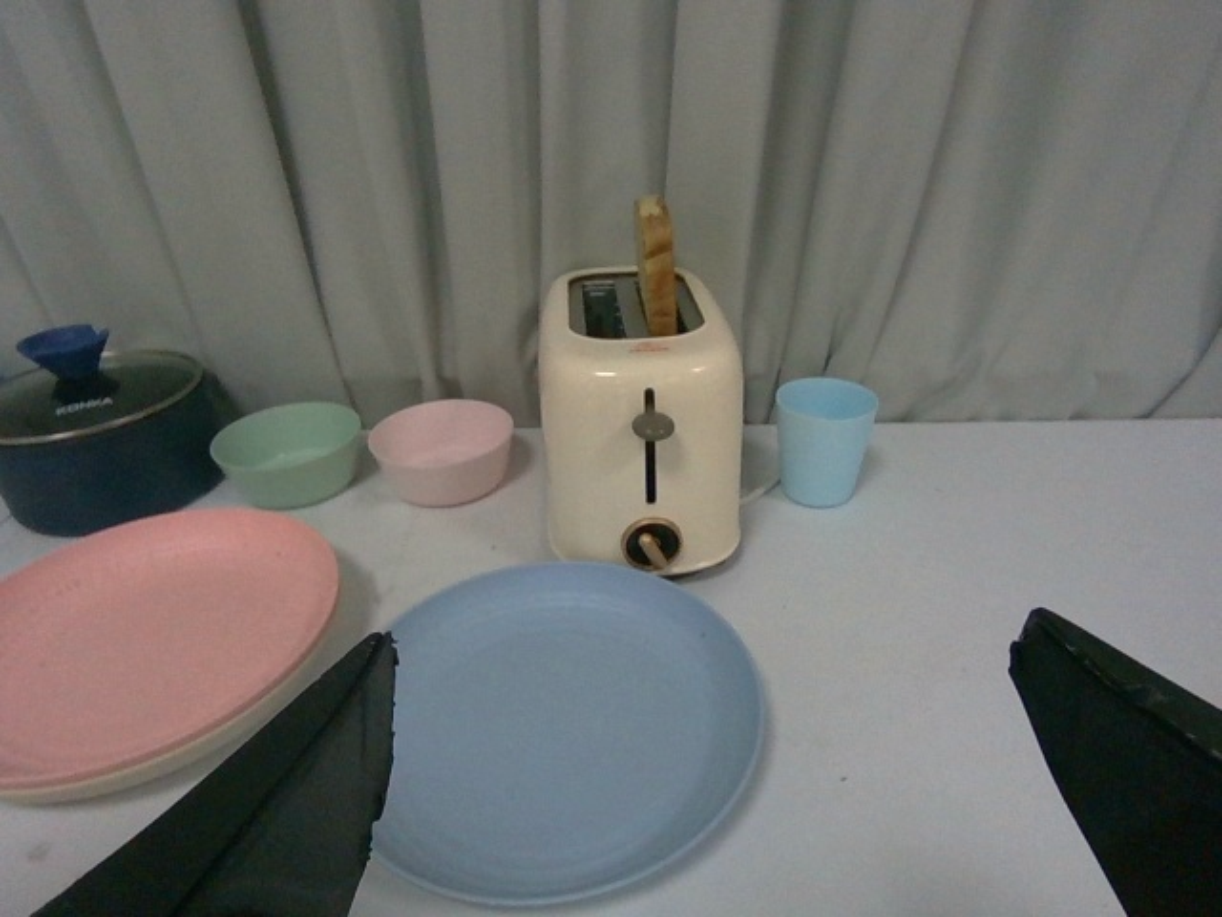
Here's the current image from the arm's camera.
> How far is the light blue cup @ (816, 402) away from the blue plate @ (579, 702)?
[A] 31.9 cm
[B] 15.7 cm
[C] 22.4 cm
[A] 31.9 cm
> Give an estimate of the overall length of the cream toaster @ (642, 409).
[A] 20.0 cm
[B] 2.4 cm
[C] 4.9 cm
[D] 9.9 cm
[A] 20.0 cm
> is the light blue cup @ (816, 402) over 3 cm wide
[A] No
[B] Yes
[B] Yes
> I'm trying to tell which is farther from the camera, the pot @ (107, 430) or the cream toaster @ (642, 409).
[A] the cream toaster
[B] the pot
[B] the pot
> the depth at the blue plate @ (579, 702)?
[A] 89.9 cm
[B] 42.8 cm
[B] 42.8 cm
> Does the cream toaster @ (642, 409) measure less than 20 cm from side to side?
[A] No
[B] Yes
[B] Yes
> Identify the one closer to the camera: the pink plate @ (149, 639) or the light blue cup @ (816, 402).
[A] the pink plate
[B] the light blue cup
[A] the pink plate
